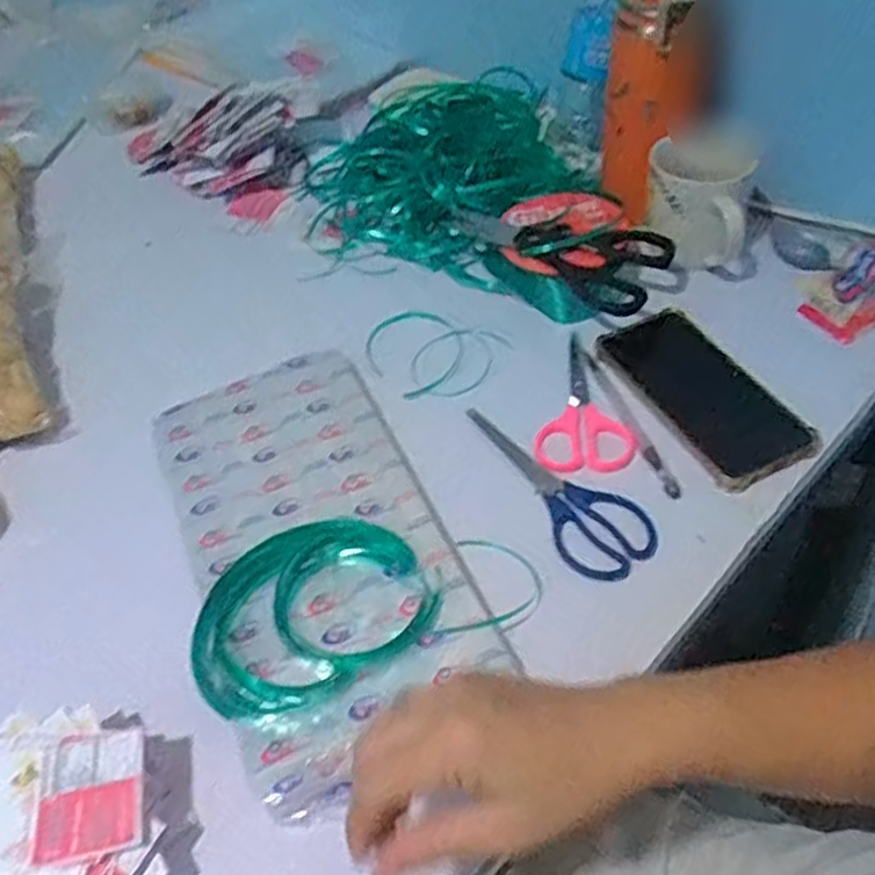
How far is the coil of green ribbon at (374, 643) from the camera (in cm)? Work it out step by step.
Opposite edges: (201, 697), (446, 591)
Physical size parallel to the image plane ≈ 16.4 cm
Size in the image = √((446 - 201)² + (697 - 591)²) = 267 px
Focal length ≈ 830 px
Depth = focal length · physical size / size in the image = 830 · 16.4 / 267 = 51.0 cm
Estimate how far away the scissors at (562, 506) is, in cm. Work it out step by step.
Opposite edges: (466, 415), (654, 525)
Physical size parallel to the image plane ≈ 14.9 cm
Size in the image = √((654 - 466)² + (525 - 415)²) = 218 px
Depth = focal length · physical size / size in the image = 830 · 14.9 / 218 = 56.7 cm
